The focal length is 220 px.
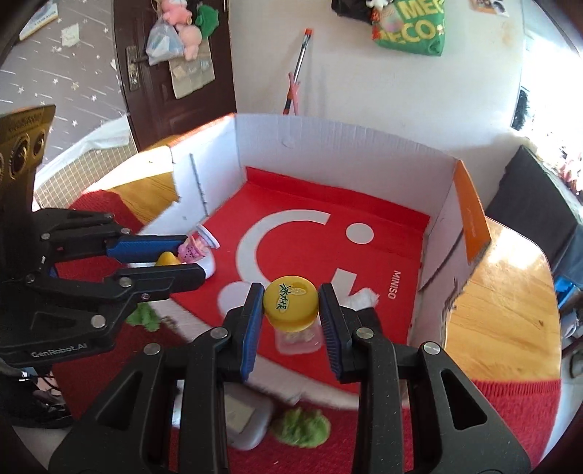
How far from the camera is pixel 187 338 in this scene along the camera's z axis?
16.5 centimetres

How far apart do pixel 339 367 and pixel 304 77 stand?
1176 millimetres

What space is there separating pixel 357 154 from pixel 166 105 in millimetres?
1110

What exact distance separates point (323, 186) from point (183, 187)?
16.2cm

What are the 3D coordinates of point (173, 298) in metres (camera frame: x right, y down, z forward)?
(-0.114, 0.059, 0.193)

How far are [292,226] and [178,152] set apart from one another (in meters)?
0.150

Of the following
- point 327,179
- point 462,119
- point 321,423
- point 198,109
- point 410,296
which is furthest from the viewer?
point 198,109

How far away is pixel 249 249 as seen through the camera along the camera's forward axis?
23.4 centimetres

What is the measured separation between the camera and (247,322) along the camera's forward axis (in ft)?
0.278

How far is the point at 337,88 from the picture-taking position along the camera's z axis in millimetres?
871

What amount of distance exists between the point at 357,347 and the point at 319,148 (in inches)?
8.42

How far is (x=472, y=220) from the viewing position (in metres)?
0.112

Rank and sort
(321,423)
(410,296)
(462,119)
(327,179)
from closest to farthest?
(321,423)
(410,296)
(327,179)
(462,119)

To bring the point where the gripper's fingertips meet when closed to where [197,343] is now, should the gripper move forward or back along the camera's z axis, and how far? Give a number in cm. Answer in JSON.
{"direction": "back", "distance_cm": 5.9}

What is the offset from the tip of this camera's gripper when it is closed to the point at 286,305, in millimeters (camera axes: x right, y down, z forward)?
(-3, -3, -20)

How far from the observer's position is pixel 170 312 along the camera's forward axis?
182 mm

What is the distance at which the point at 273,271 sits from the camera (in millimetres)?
217

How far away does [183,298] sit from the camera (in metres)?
0.193

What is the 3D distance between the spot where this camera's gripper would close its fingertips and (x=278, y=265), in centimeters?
9.3

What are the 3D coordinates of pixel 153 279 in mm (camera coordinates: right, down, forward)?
(-62, 19, 86)

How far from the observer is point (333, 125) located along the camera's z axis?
211 mm

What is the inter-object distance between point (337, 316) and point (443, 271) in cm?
12.2

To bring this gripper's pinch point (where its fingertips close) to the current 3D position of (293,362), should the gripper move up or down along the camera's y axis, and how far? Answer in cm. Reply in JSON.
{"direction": "down", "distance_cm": 5.8}

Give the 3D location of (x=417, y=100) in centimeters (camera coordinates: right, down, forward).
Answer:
(55.4, -60.3, 73.0)

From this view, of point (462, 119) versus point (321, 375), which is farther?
point (462, 119)

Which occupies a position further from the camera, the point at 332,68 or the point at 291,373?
the point at 332,68

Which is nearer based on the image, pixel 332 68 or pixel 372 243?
pixel 372 243
